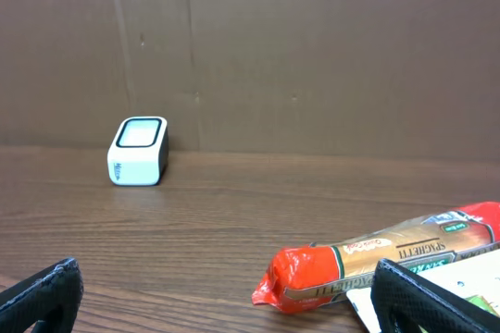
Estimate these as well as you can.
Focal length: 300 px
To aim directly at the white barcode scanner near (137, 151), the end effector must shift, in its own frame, down.
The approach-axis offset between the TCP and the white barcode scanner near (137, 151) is 15.8 in.
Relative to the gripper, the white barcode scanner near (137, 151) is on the left.
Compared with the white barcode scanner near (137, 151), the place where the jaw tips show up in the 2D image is lower.
